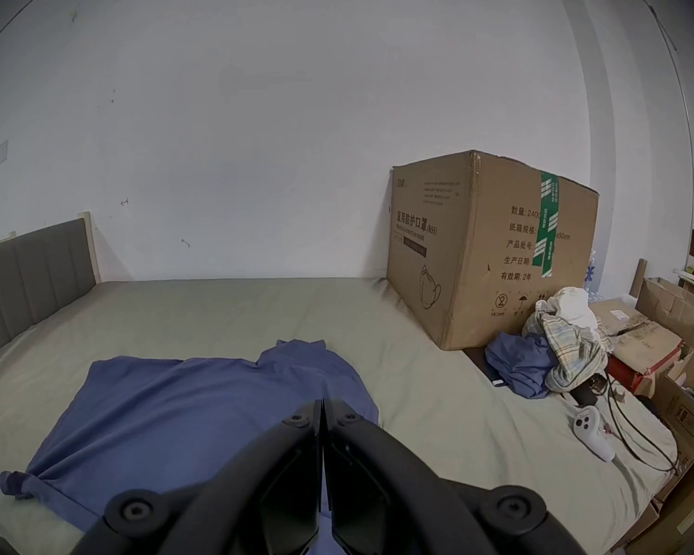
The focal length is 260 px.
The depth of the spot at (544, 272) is 24.3 in.
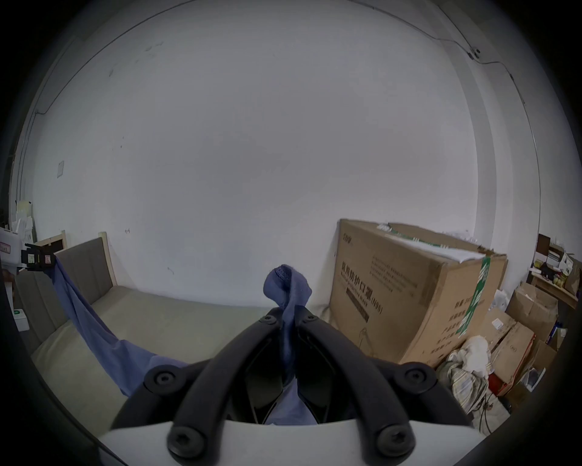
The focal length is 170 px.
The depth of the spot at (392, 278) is 16.1 in.
